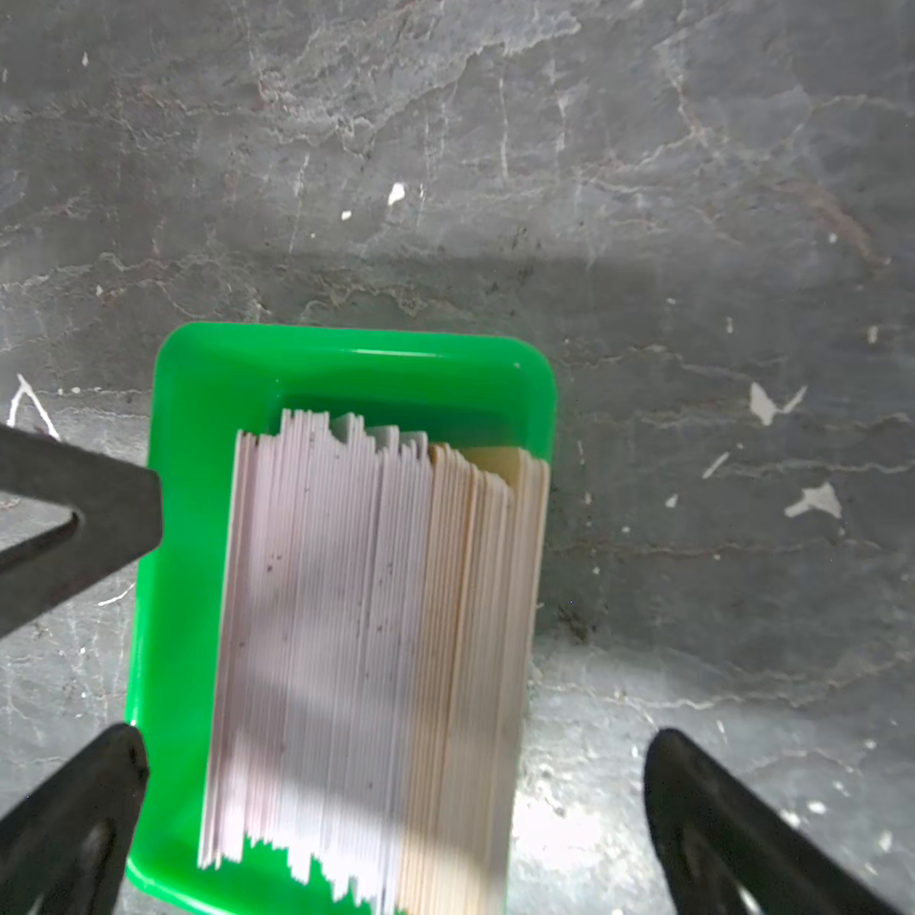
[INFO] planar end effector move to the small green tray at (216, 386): Left by 44 millimeters / up by 45 millimeters.
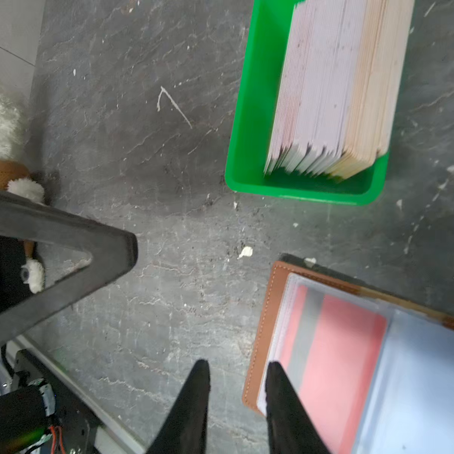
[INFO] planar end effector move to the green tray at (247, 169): Right by 9 millimeters / up by 41 millimeters.
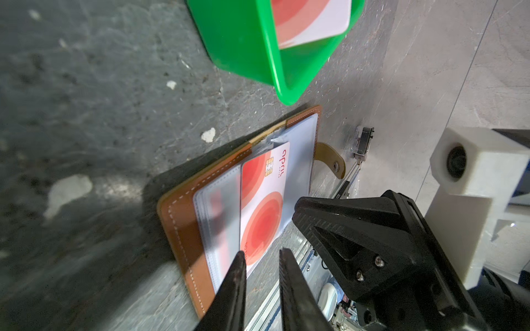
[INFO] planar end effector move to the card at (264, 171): Right by 1 millimeter / up by 26 millimeters.
